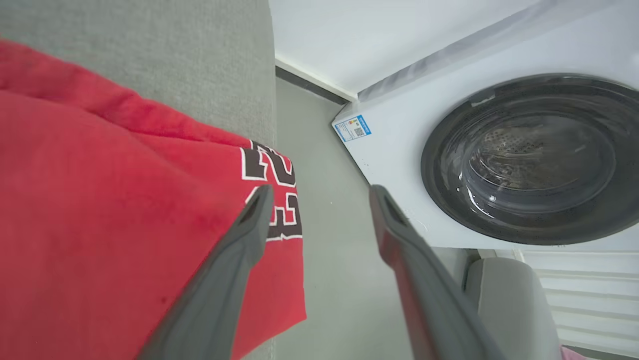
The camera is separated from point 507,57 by 0.428 metres.
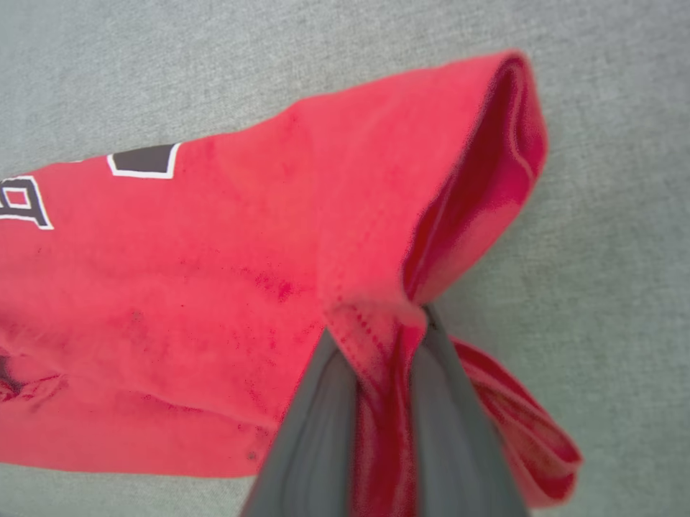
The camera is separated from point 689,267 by 0.092 metres.
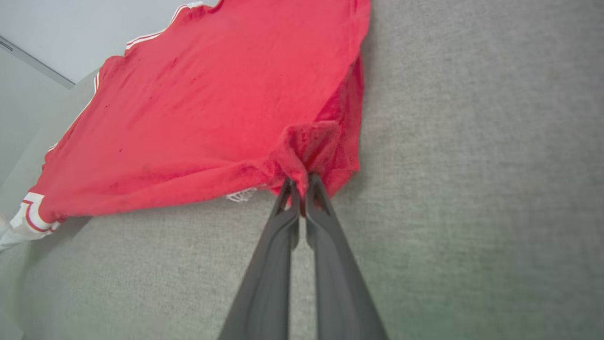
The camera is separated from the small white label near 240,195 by 0.149 metres.
